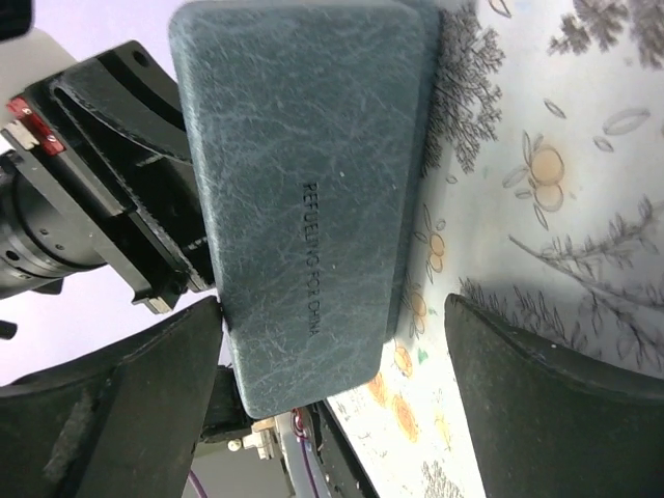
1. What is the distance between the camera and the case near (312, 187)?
122 millimeters.
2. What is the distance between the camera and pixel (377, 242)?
145 millimeters.
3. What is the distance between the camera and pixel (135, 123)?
147 millimeters.
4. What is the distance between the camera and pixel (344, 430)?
363 millimeters.
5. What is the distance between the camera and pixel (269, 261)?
133 millimeters.
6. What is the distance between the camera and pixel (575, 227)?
101 millimeters.
